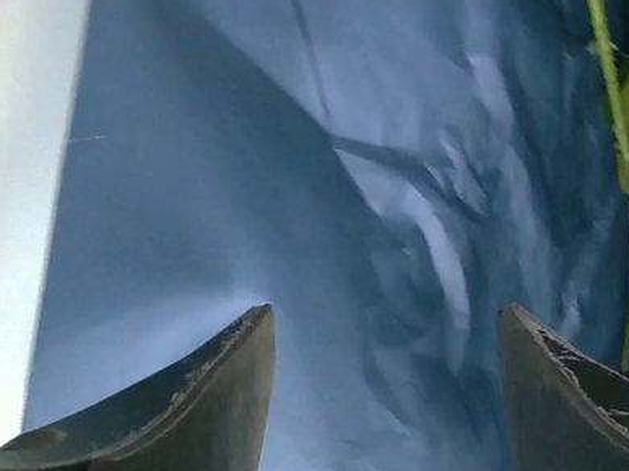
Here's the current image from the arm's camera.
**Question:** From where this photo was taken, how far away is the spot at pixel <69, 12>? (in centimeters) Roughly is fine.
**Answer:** Depth: 17 cm.

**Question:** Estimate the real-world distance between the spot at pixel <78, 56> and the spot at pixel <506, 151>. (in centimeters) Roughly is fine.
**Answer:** It's about 16 cm.

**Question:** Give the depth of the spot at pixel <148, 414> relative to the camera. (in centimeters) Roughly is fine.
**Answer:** The spot at pixel <148, 414> sits about 9 cm away.

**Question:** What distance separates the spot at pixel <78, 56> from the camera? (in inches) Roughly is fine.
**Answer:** About 7 in from the camera.

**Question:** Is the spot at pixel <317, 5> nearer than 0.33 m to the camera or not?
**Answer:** Yes.

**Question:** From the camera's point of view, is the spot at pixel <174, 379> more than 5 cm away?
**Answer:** Yes.

